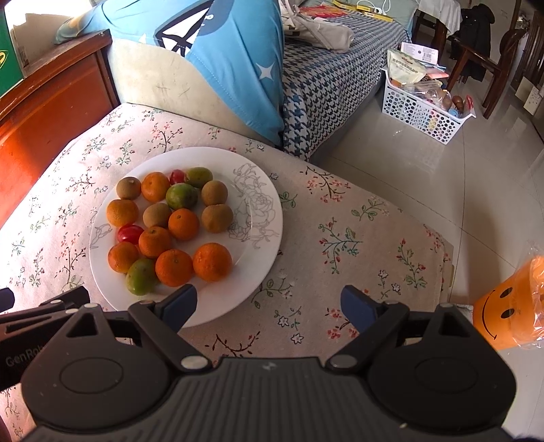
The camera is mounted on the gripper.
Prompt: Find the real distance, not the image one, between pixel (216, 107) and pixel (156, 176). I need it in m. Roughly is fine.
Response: Looks like 0.12 metres.

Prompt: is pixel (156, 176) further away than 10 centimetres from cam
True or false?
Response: True

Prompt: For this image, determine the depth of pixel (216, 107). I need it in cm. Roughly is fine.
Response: 29 centimetres.

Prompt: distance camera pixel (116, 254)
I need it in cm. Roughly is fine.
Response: It's 20 centimetres away.

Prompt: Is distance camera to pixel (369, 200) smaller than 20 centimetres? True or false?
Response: False

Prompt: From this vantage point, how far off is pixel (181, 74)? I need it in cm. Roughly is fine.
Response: Close to 28 centimetres.

